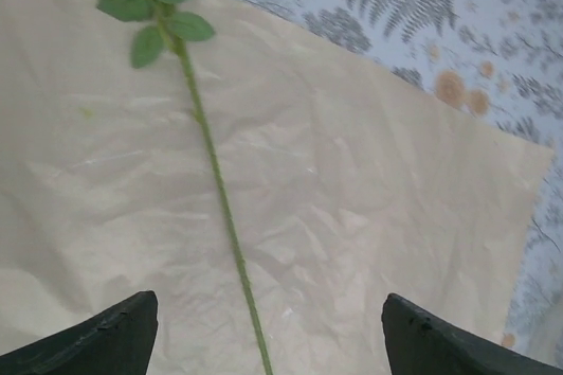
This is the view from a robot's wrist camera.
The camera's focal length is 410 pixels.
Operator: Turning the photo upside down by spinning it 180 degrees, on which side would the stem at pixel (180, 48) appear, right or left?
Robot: Right
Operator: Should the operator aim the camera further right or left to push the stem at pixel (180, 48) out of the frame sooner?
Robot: Right
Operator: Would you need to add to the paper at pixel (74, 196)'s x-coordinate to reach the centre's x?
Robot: Yes
